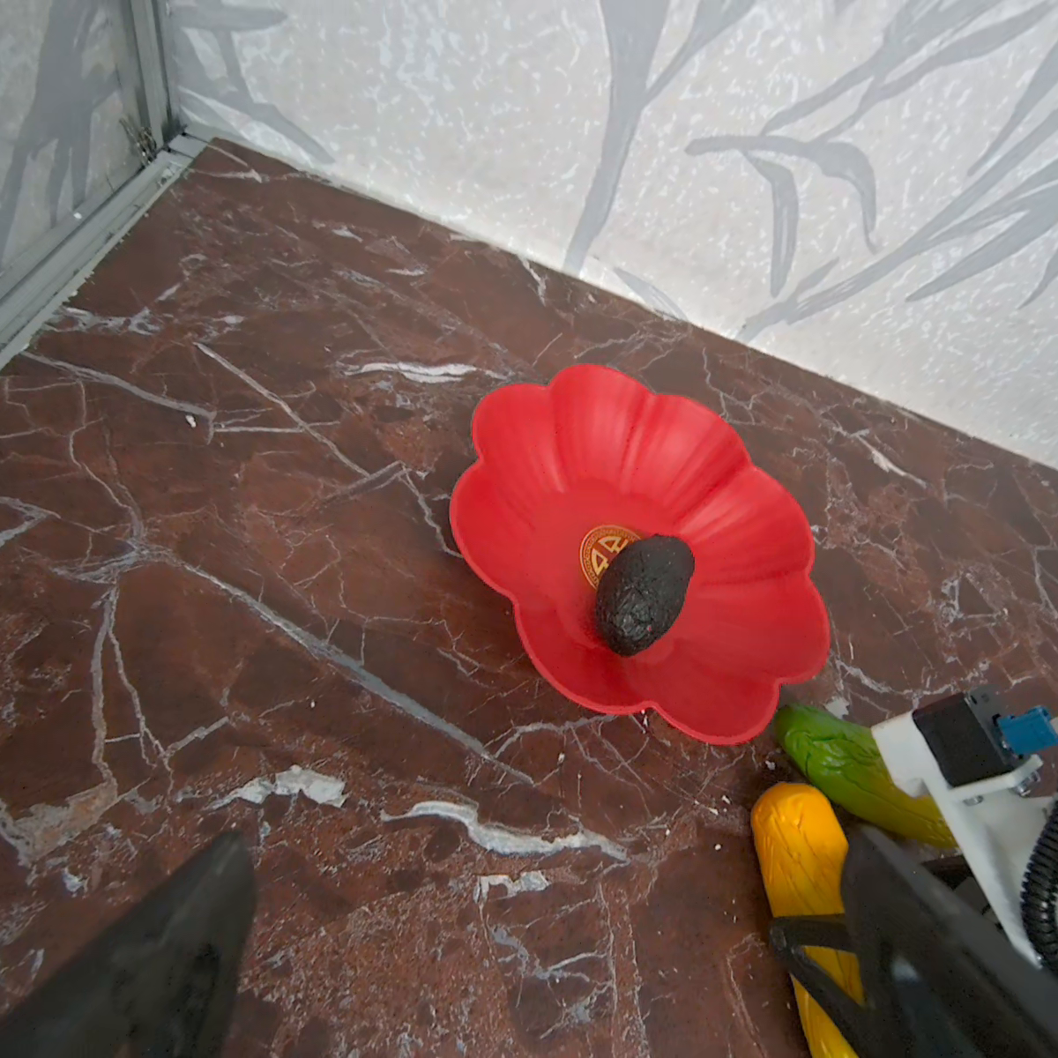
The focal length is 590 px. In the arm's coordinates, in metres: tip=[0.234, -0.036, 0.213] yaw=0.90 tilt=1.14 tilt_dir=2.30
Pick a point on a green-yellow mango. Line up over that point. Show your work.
Green-yellow mango: pixel (848, 770)
Spot straight below the gripper: (371, 956)
Error right in the image ≈ 0.243 m
Error up in the image ≈ 0.081 m
Image right, in the arm's axes = (cos(yaw), sin(yaw)) = (cos(0.90), sin(0.90)) = (0.622, 0.783)
Image up, in the arm's axes = (-sin(yaw), cos(yaw)) = (-0.783, 0.622)
Move = error right · image right + error up · image up = 0.243 · (0.622, 0.783) + 0.081 · (-0.783, 0.622) = (0.088, 0.241) m
Goal = tip + move = (0.234, -0.036) + (0.088, 0.241) = (0.322, 0.205) m
Distance to move = √(0.088² + 0.241²) = 0.257 m
Lined up to begin with (within 0.02 m)? 0.257 ≥ 0.02, so no
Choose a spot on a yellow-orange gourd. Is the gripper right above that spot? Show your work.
Yellow-orange gourd: pixel (798, 852)
Spot straight below the gripper: (371, 956)
Error right in the image ≈ 0.204 m
Error up in the image ≈ 0.042 m
Image right, in the arm's axes = (cos(yaw), sin(yaw)) = (cos(0.90), sin(0.90)) = (0.622, 0.783)
Image up, in the arm's axes = (-sin(yaw), cos(yaw)) = (-0.783, 0.622)
Move = error right · image right + error up · image up = 0.204 · (0.622, 0.783) + 0.042 · (-0.783, 0.622) = (0.094, 0.186) m
Goal = tip + move = (0.234, -0.036) + (0.094, 0.186) = (0.328, 0.150) m
Distance to move = √(0.094² + 0.186²) = 0.208 m
Lined up (within 0.02 m)? 0.208 ≥ 0.02, so no
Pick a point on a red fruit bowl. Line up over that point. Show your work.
Red fruit bowl: pixel (619, 430)
Spot straight below the gripper: (371, 956)
Error right in the image ≈ 0.127 m
Error up in the image ≈ 0.304 m
Image right, in the arm's axes = (cos(yaw), sin(yaw)) = (cos(0.90), sin(0.90)) = (0.622, 0.783)
Image up, in the arm's axes = (-sin(yaw), cos(yaw)) = (-0.783, 0.622)
Move = error right · image right + error up · image up = 0.127 · (0.622, 0.783) + 0.304 · (-0.783, 0.622) = (-0.159, 0.289) m
Goal = tip + move = (0.234, -0.036) + (-0.159, 0.289) = (0.075, 0.253) m
Distance to move = √((-0.159)² + 0.289²) = 0.330 m
Lined up to begin with (within 0.02 m)? 0.330 ≥ 0.02, so no
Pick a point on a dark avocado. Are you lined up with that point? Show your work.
Dark avocado: pixel (644, 596)
Spot straight below the gripper: (371, 956)
Error right in the image ≈ 0.119 m
Error up in the image ≈ 0.159 m
Image right, in the arm's axes = (cos(yaw), sin(yaw)) = (cos(0.90), sin(0.90)) = (0.622, 0.783)
Image up, in the arm's axes = (-sin(yaw), cos(yaw)) = (-0.783, 0.622)
Move = error right · image right + error up · image up = 0.119 · (0.622, 0.783) + 0.159 · (-0.783, 0.622) = (-0.050, 0.192) m
Goal = tip + move = (0.234, -0.036) + (-0.050, 0.192) = (0.184, 0.156) m
Distance to move = √((-0.050)² + 0.192²) = 0.198 m
Lined up (within 0.02 m)? 0.198 ≥ 0.02, so no
